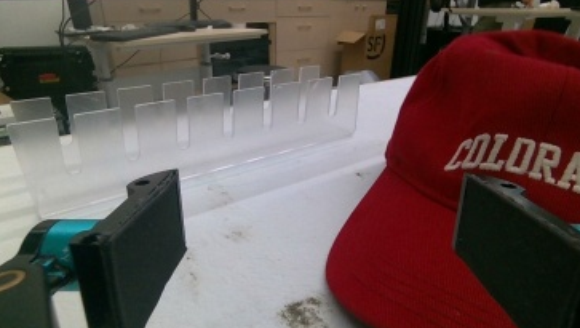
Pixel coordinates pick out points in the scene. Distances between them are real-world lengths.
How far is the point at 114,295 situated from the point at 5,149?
1.241 ft

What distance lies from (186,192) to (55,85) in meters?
2.459

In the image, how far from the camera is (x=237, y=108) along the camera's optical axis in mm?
293

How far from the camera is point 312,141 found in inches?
14.05

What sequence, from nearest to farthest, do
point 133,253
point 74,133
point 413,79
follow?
point 133,253
point 74,133
point 413,79

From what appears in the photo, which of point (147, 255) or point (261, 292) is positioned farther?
point (261, 292)

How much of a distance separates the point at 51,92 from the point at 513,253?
2716mm

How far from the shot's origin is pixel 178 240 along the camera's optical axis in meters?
0.097

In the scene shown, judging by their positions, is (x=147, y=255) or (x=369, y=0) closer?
(x=147, y=255)

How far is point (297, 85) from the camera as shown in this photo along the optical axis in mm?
323

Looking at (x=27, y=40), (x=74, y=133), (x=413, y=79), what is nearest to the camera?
(x=74, y=133)

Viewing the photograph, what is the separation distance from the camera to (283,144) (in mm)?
338

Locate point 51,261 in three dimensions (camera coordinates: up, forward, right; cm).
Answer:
(-2.0, 6.9, -4.9)

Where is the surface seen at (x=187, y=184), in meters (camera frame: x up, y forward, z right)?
(-0.017, 0.281, -0.083)

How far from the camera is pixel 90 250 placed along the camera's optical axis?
2.42 inches

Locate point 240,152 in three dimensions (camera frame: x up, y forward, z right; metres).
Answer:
(0.010, 0.312, -0.045)

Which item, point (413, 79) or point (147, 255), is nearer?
point (147, 255)

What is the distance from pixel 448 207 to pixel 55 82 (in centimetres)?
259.9

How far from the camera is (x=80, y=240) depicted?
0.062 metres

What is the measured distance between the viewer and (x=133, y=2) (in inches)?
87.75

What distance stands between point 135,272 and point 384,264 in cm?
13.7

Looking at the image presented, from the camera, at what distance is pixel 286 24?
9.633ft

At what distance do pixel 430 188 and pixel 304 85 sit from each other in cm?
15.0
